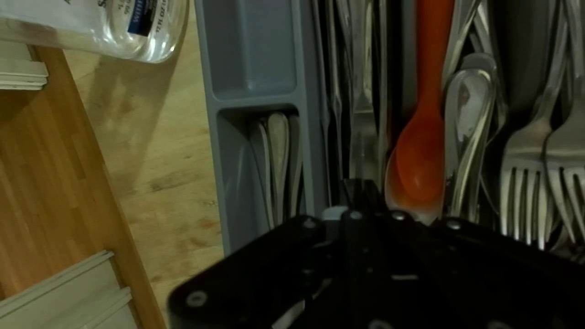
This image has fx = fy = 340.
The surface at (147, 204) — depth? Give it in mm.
approximately 316 mm

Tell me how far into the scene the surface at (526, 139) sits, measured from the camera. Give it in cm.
approximately 19.0 cm

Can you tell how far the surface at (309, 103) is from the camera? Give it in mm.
approximately 212 mm

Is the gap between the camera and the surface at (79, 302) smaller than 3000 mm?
yes

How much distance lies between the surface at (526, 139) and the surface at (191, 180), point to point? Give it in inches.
approximately 9.8 in

